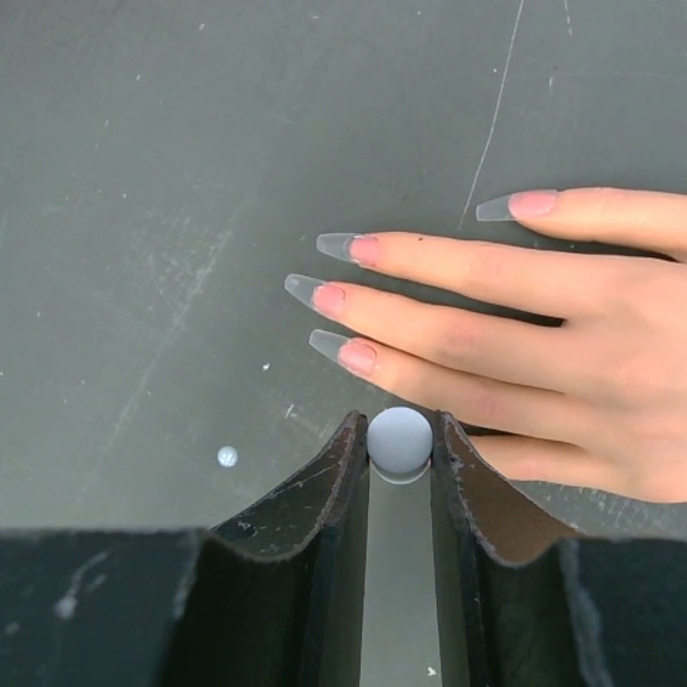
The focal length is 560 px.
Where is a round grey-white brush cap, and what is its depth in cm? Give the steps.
Pixel: (400, 445)
Edge pixels: (394, 407), (407, 481)
Span in pixels = sqrt((407 - 394)^2 + (481 - 407)^2) = 75 px
Physical span: about 1.7 cm
Distance = focal length * physical span / span in pixels = 560 * 1.7 / 75 = 12.7 cm
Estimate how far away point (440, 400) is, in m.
0.168
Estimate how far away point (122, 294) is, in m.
0.189
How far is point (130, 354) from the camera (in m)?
0.188
